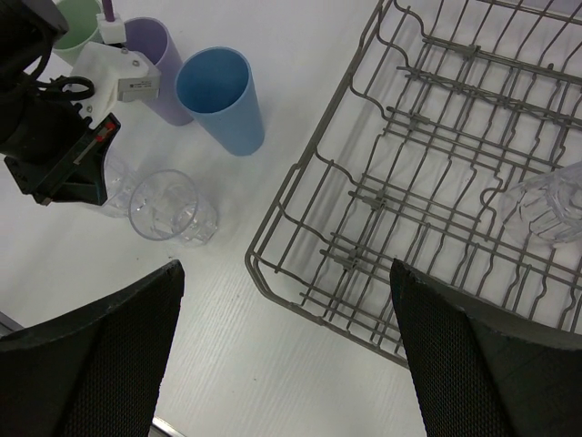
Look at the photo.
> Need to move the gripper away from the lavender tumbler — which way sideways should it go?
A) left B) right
B)
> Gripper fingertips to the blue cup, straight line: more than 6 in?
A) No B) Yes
B)
